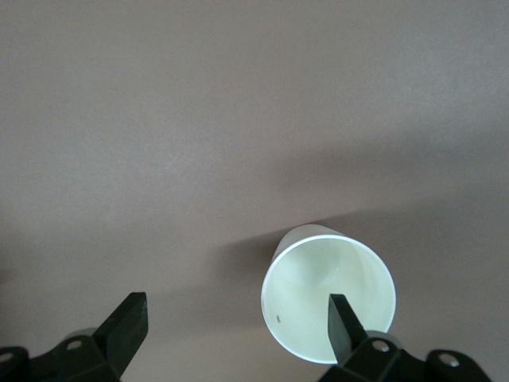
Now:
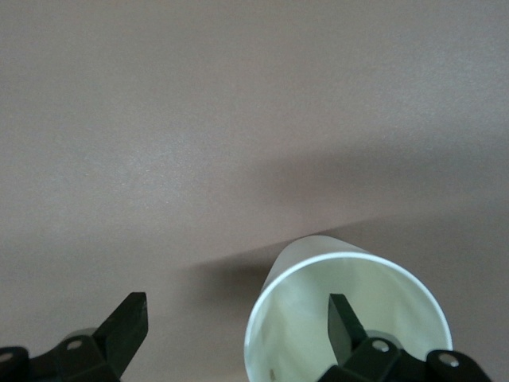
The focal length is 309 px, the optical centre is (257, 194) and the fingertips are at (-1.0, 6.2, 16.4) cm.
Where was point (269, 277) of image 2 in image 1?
[276, 253]
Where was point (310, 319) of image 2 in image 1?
[305, 288]
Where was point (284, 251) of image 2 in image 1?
[286, 236]
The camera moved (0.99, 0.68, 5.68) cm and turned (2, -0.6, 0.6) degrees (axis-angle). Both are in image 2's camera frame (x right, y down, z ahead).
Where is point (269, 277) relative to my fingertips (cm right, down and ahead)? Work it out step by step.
Match in image 1: (276, 253)
Lens distortion: small
Without the rotation = (276, 253) rotated by (-2, 0.6, -0.6) degrees = (280, 264)
Shift in y = 264 - 277 = -13 px
Pixels from centre = 264 - 194 = 70 px
Depth = (focal length * move down - pixels from centre * move ahead) / shift = (309 * 0.68 - 70 * 5.68) / (-13) = (210.12 - 397.6) / (-13) = -187.48 / (-13) = 14.4 cm
Right of the camera = (x - centre x) * depth / focal length = (269 - 257) * 14.4 / 309 = 0.6 cm
Down from the camera = (y - centre y) * depth / focal length = (277 - 194) * 14.4 / 309 = 3.9 cm
Offset = (right, down, depth) - fingertips = (0.6, 3.9, 14.4) - (-1.0, 6.2, 16.4) = (1.6, -2.3, -2.0) cm
Between the fingers? no
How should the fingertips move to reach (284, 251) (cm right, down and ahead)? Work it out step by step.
Match in image 1: (286, 236)
Lens distortion: small
Without the rotation = (286, 236) rotated by (-2, 0.6, -0.6) degrees = (290, 247)
Shift in x = 290 - 284 = 6 px, too small to triangulate
Estimated depth ≈ 18.4 cm
Right of the camera = (x - centre x) * depth / focal length = (284 - 257) * 18.4 / 309 = 1.6 cm
Down from the camera = (y - centre y) * depth / focal length = (251 - 194) * 18.4 / 309 = 3.4 cm
Offset = (right, down, depth) - fingertips = (1.6, 3.4, 18.4) - (-1.0, 6.2, 16.4) = (2.6, -2.8, 2.0) cm
Between the fingers? no
